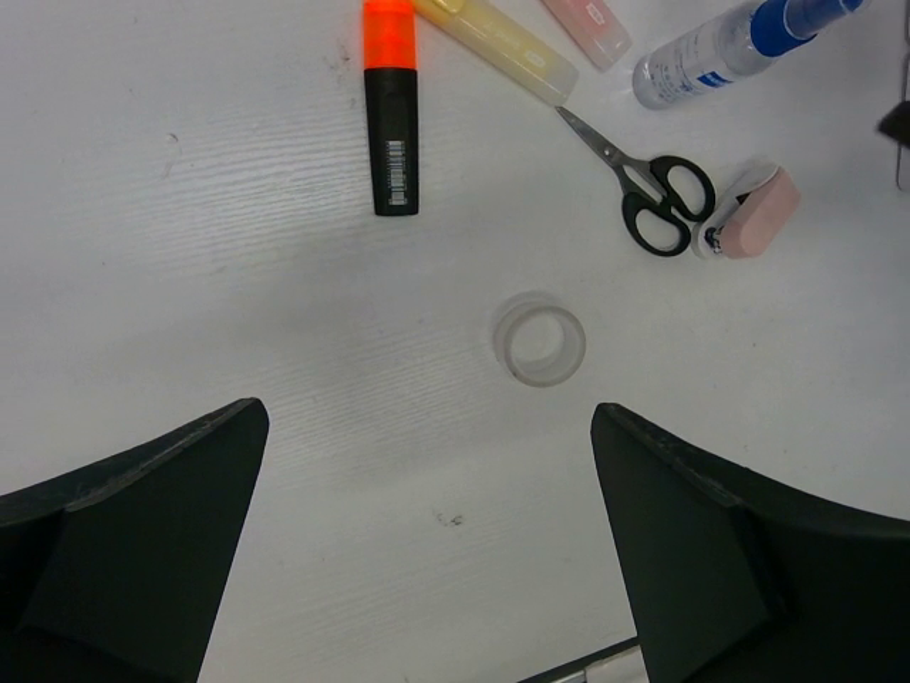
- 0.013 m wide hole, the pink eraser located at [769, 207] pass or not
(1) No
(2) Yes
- 1
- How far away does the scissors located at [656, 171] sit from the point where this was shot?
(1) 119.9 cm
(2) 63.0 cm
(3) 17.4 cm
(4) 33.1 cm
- 4
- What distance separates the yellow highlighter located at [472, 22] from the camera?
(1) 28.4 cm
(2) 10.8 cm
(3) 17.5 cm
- 1
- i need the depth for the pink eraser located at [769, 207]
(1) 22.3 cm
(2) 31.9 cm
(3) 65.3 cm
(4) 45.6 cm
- 2
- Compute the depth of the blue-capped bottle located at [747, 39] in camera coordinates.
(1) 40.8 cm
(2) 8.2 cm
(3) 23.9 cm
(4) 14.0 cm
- 3
